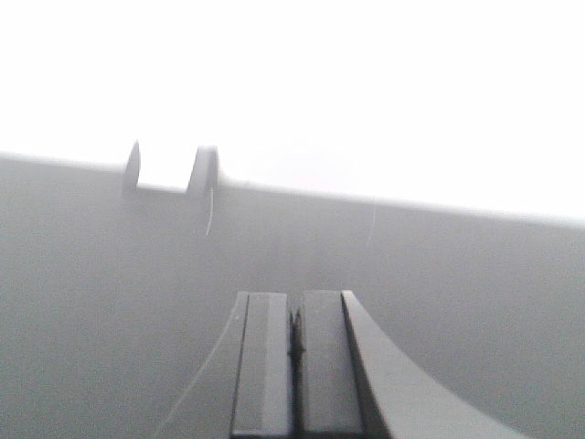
Which one is deeper in the image, point (556, 221) or point (363, 360)?

point (556, 221)

If I'm looking through this camera, how far away is the socket box at pixel (170, 171)? (in cm)

~78.9cm

closer one? point (247, 396) / point (569, 217)

point (247, 396)

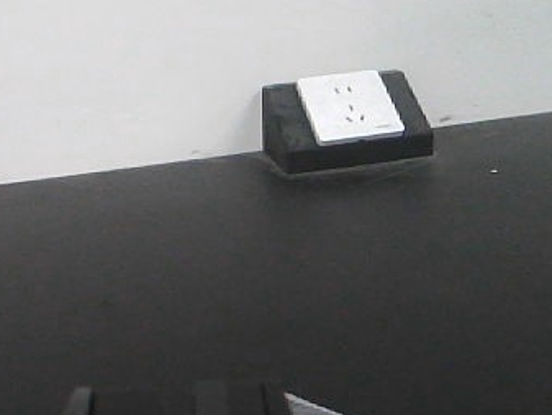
Which one is deeper in the image, point (515, 200) or point (390, 269)?

point (515, 200)

If I'm looking through this camera, how far away is point (474, 27)? (in cm)

~89.6cm

closer one? point (459, 64) / point (277, 191)

point (277, 191)

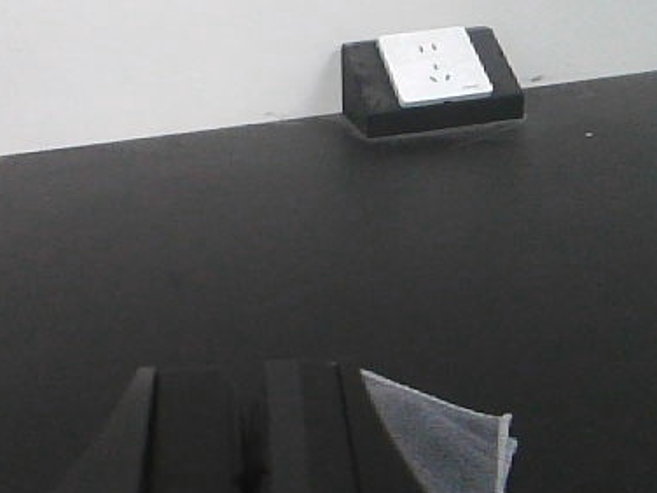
Which one is deeper in the image, the gray cloth at pixel (455, 458) or point (35, 233)?

point (35, 233)

If I'm looking through this camera, how far away is point (200, 345)? (in cm)

~48.1cm

closer one? point (304, 292) / point (229, 392)

point (229, 392)

